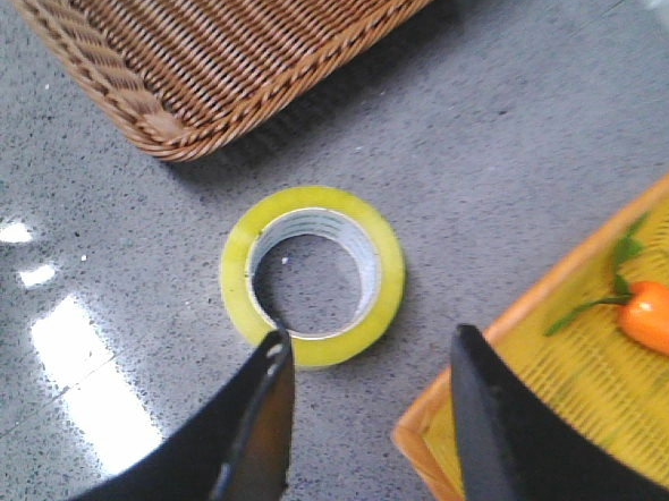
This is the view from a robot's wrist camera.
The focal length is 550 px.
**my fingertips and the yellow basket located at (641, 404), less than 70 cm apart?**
yes

